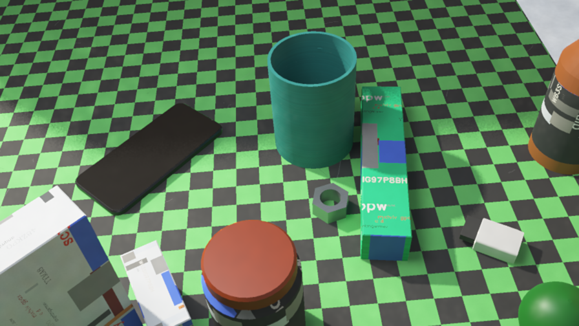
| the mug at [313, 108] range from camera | 52.5 cm |
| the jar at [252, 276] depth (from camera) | 37.6 cm |
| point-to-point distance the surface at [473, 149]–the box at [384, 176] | 12.8 cm |
